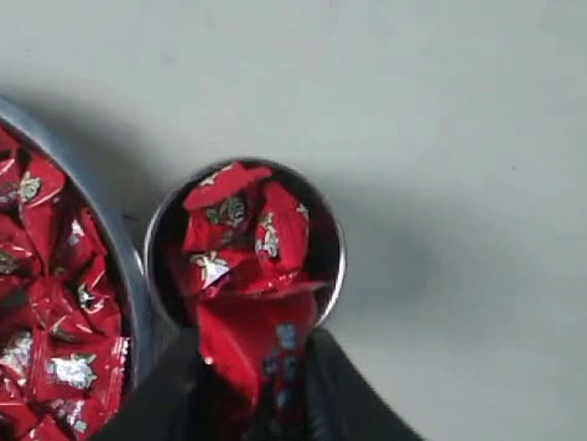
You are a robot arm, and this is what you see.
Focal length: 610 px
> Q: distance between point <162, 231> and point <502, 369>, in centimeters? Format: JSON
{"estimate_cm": 17.7}
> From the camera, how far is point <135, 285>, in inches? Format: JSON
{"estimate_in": 9.3}
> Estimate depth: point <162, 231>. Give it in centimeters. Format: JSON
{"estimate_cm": 20.0}
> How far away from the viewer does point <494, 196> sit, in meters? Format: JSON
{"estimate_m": 0.290}
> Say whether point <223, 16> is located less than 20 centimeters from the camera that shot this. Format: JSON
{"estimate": false}
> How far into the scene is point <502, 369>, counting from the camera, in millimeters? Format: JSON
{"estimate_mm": 289}
